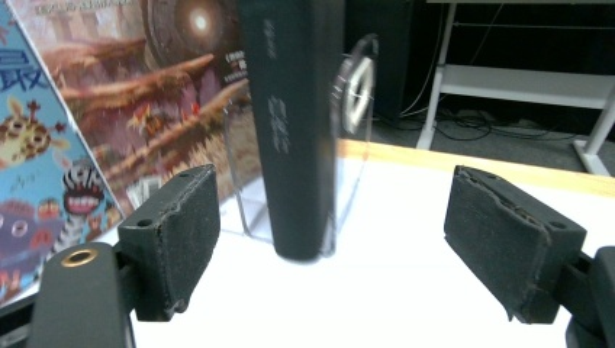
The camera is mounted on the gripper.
Tell me the distance between the camera and the spot at pixel [71, 64].
A. 11.1 in
B. 7.5 in
B.
Please compute the straight-line distance between the spot at pixel [112, 110] and the spot at pixel [514, 103].
A. 173.9 in
B. 41.1 in
C. 20.0 in
D. 84.6 in
D.
What is the depth value of the spot at pixel [546, 70]?
A. 35.5 in
B. 60.8 in
B.
